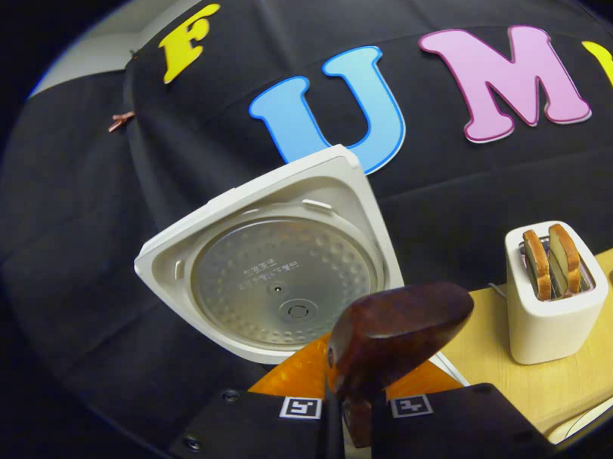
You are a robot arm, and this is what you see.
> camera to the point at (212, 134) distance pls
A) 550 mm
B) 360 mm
A)
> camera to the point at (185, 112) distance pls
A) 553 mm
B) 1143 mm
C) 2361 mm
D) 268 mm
A)
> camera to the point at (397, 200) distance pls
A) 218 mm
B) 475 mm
B)
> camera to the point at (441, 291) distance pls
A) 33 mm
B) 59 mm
B)
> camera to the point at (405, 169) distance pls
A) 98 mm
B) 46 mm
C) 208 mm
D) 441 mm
D)
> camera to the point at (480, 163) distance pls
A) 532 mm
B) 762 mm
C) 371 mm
C)
